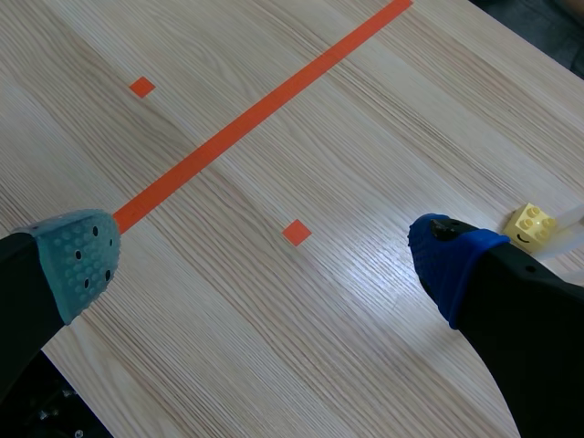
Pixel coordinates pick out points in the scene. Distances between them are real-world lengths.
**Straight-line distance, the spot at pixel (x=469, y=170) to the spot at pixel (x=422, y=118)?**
3.0 inches

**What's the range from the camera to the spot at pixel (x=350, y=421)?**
10.9 inches

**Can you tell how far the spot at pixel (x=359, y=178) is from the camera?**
14.0 inches

